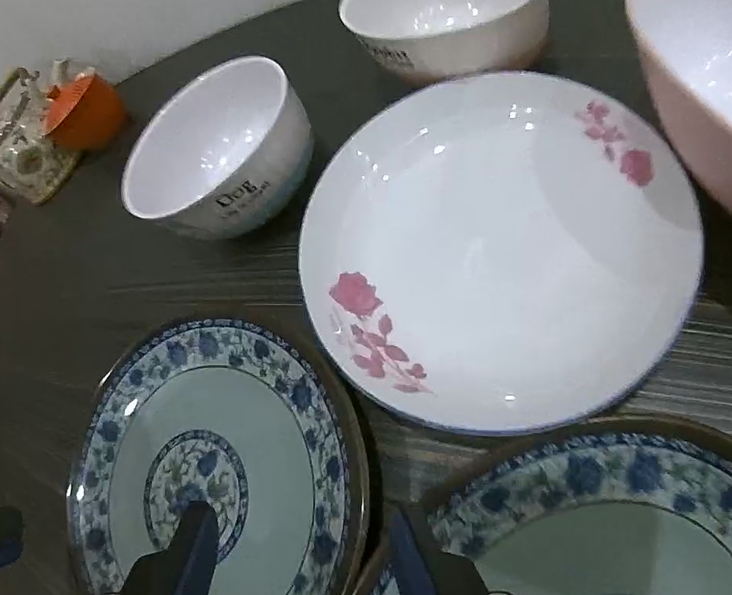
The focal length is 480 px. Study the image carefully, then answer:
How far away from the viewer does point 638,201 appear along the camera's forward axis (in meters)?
0.181

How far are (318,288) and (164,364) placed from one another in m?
0.110

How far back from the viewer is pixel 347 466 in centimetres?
17.8

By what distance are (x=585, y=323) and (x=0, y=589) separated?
47.6cm

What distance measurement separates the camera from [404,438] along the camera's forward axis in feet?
0.635

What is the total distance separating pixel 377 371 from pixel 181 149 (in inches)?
8.12

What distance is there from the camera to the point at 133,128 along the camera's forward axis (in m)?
0.442

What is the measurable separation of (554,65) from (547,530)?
247 millimetres

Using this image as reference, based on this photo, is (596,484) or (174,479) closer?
(596,484)

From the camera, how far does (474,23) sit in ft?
0.647

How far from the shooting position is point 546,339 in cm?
18.2

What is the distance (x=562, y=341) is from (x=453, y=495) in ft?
0.244

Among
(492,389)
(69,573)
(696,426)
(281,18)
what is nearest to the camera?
(696,426)

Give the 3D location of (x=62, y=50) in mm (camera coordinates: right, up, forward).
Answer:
(-367, 348, 469)

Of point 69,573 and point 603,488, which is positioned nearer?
point 603,488

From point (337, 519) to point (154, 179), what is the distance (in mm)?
229

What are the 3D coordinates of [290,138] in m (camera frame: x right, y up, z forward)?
(-0.036, 0.083, 0.235)

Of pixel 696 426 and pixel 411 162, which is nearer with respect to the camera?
pixel 696 426

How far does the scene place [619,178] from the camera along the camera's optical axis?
0.622 ft

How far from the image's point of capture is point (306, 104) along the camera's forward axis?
31.9cm

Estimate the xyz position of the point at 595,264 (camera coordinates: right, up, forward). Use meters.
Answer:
(0.097, 0.017, 0.186)

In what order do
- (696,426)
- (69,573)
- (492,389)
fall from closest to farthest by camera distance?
(696,426), (492,389), (69,573)

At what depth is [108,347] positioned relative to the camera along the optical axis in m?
0.307
